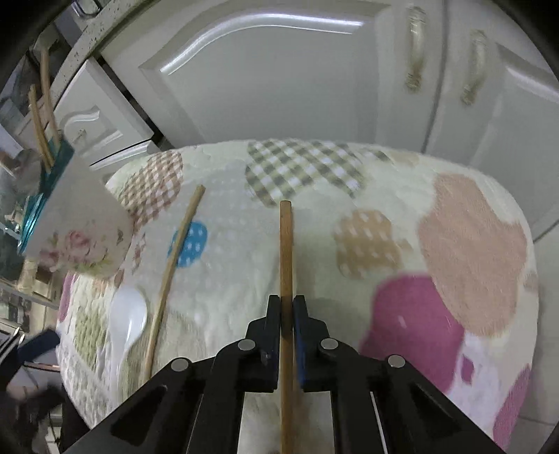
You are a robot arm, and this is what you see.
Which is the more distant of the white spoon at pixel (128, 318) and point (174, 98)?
Point (174, 98)
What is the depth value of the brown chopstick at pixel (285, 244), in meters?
0.135m
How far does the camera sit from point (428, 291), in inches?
4.4in
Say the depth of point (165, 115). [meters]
0.272m
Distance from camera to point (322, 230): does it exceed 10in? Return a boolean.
False
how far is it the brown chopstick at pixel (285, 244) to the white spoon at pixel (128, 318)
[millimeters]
159mm
